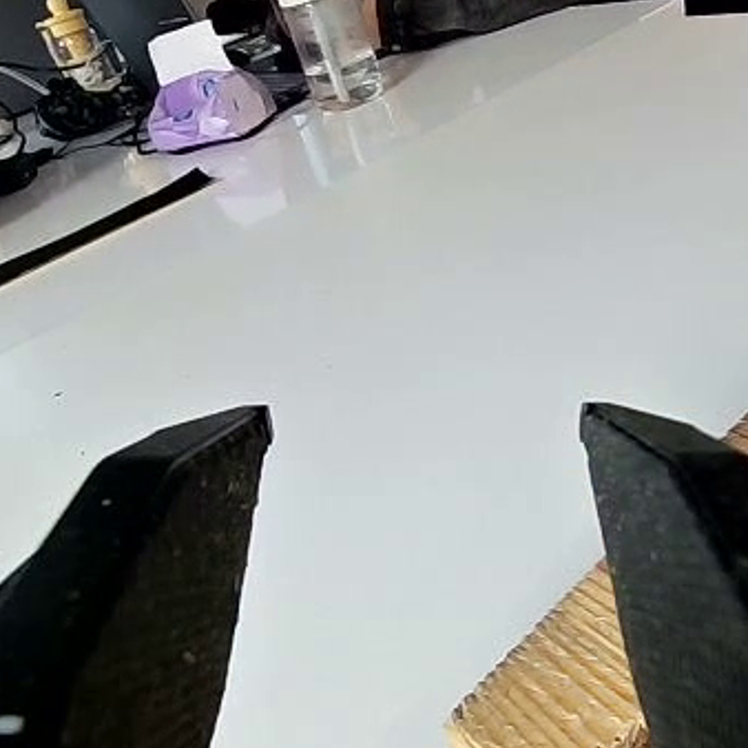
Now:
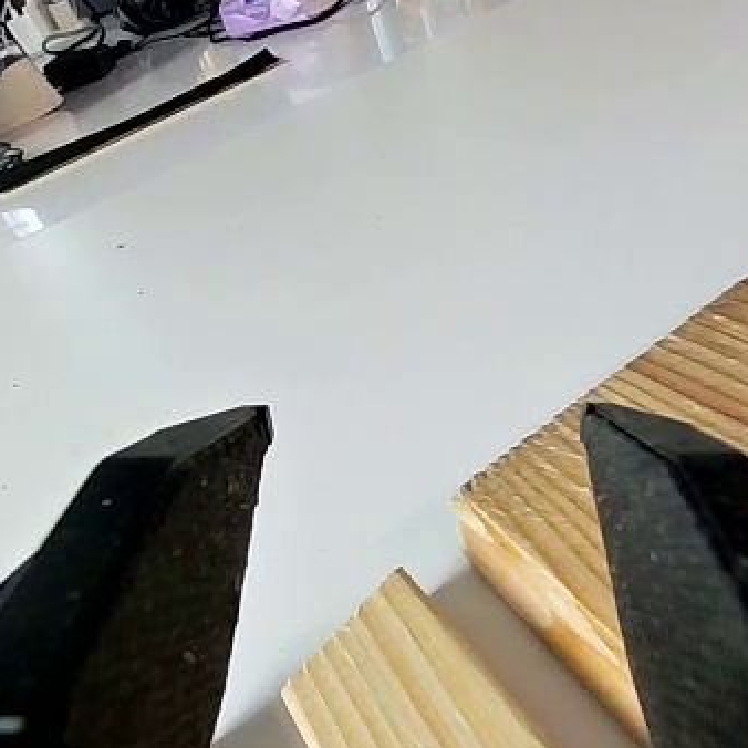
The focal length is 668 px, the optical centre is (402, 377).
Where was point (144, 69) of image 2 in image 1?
[69, 180]
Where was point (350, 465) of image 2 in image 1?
[328, 664]
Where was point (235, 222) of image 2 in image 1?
[181, 365]
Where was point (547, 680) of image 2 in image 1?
out of view
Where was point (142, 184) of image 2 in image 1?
[77, 316]
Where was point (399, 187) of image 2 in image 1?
[346, 329]
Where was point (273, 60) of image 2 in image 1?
[205, 180]
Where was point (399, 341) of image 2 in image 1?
[363, 511]
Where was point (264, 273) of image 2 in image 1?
hidden
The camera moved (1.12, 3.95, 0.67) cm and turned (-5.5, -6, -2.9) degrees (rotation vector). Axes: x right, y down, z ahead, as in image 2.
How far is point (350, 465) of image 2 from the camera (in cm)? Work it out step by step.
Match in image 1: (328, 664)
Lens distortion: small
With the camera's turn undone = (328, 664) rotated by (5.5, 6, 2.9) degrees = (387, 587)
Disparity in y = 587 - 465 = 122 px
Pixels from centre = 587 - 377 = 210 px
Depth = (focal length * move down - pixels from centre * move ahead) / disparity = (668 * 3.95 - 210 * 0.67) / 122 = (2638.6 - 140.7) / 122 = 2497.9 / 122 = 20.5 cm
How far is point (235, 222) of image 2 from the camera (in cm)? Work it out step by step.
Match in image 1: (181, 365)
Lens distortion: small
With the camera's turn undone = (181, 365) rotated by (5.5, 6, 2.9) degrees = (258, 293)
Disparity in y = 293 - 222 = 71 px
Pixels from centre = 293 - 377 = -84 px
Depth = (focal length * move down - pixels from centre * move ahead) / disparity = (668 * 3.95 - (-84) * 0.67) / 71 = (2638.6 - (-56.28)) / 71 = 2694.88 / 71 = 38.0 cm
